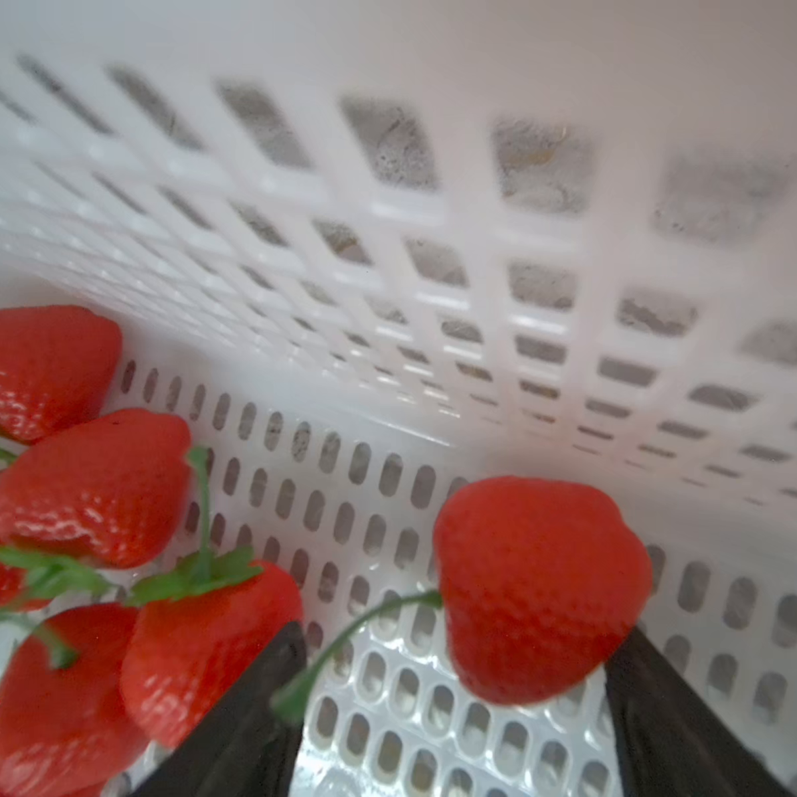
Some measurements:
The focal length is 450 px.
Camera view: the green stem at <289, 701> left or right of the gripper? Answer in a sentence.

Aligning the TCP with the green stem at <289, 701> requires a shift to the left.

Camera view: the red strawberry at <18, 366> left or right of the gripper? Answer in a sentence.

Aligning the TCP with the red strawberry at <18, 366> requires a shift to the left.

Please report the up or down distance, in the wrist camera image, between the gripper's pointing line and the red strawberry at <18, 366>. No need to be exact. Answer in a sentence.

Looking through the wrist camera, the vertical separation between the gripper's forward line and the red strawberry at <18, 366> is 38 millimetres up.

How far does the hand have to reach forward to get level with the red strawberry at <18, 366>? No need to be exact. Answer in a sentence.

Only counting the approach direction, the red strawberry at <18, 366> is forward of the fingertip plane by 51 millimetres.

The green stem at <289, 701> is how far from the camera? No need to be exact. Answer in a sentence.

Looking through the camera, the green stem at <289, 701> is about 72 millimetres away.

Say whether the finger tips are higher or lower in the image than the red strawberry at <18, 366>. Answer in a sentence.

The finger tips are lower in the image.

